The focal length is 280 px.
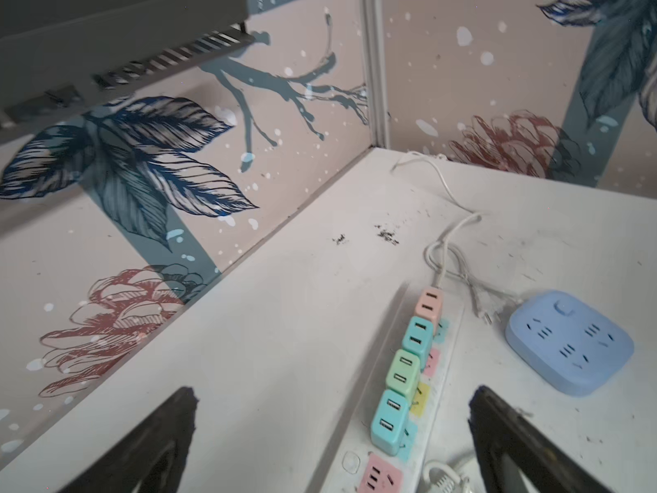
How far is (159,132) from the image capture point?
43.8 cm

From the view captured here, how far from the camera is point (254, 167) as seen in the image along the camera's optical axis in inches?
22.81

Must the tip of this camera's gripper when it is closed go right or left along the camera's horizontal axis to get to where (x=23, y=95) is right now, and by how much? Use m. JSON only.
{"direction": "left", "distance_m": 0.242}

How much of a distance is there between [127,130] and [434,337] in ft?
1.673

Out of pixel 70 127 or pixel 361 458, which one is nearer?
pixel 361 458

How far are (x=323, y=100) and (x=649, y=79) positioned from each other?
1.853 ft

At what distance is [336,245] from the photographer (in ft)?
1.782

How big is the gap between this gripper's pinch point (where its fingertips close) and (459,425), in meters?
0.290

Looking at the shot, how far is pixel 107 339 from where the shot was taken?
18.54 inches

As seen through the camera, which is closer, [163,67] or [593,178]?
[163,67]

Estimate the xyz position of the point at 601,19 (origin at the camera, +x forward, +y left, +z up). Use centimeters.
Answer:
(40.7, -41.4, 32.1)

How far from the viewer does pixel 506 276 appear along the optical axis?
420 mm

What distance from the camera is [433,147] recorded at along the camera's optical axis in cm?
73.7

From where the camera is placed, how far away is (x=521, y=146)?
0.593 meters

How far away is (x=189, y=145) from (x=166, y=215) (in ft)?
0.391

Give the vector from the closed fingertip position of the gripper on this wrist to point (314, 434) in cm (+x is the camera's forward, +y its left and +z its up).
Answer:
(23.7, 1.6, -15.8)

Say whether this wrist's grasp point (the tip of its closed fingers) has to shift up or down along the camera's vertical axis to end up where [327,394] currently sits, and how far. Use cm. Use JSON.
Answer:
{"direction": "down", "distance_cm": 12.8}

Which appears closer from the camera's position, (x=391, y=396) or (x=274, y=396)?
(x=391, y=396)

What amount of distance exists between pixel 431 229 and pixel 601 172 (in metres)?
0.354

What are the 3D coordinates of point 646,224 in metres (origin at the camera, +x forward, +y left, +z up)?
(0.427, -0.499, 0.033)

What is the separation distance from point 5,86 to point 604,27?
72.5cm

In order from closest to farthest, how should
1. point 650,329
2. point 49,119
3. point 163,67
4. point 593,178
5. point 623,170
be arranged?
1. point 49,119
2. point 163,67
3. point 650,329
4. point 623,170
5. point 593,178

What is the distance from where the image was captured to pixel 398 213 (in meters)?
0.572

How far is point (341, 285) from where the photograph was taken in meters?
0.475

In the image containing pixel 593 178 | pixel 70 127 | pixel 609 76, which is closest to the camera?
pixel 70 127

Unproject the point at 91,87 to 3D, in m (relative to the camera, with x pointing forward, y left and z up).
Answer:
(0.246, 0.212, 0.133)

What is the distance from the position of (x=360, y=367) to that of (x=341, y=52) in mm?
634
